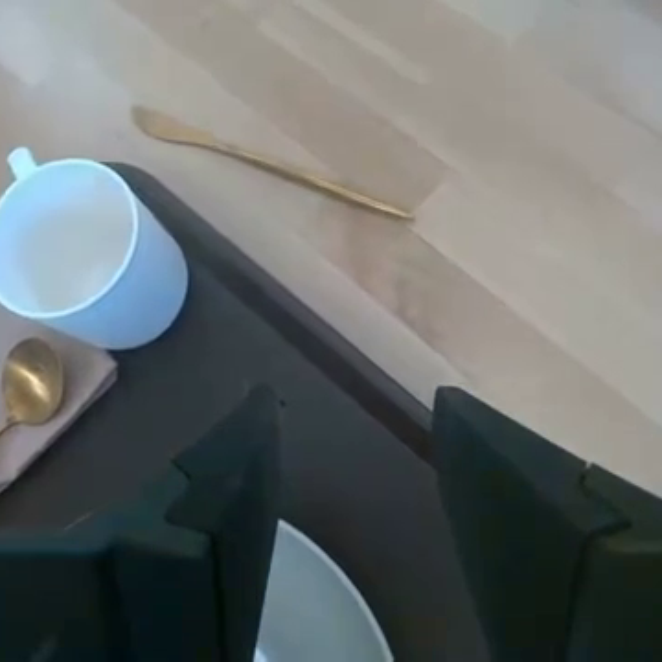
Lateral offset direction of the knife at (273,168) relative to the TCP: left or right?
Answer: Left.
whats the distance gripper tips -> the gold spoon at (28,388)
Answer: About 30.2 cm.
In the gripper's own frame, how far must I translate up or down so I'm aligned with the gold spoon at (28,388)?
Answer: Down 10.2 cm.
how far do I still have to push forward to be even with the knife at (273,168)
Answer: About 30.7 cm.
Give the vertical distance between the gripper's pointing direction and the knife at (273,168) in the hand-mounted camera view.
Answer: Up 1.9 cm.
